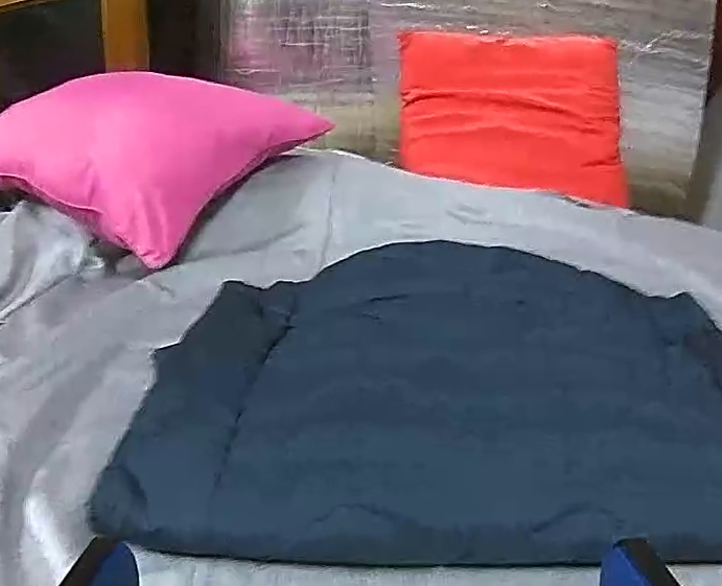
Question: Say the depth of the spot at 289,198. In mm, please. A rough figure will do.
Answer: 837 mm

Question: Report the depth difference of the spot at 363,20 with respect to the spot at 3,150. In mm, please. A rough figure will do.
Answer: 458 mm

Question: Depth order question: does the spot at 403,153 come after the spot at 575,368 going away from the camera?
Answer: Yes

Question: what depth is the spot at 459,68 at
In mm, please. A rough figure will do.
Answer: 1116 mm

Question: At what distance from the camera does the spot at 306,539 appear in mm? A rough figure will do.
Answer: 332 mm

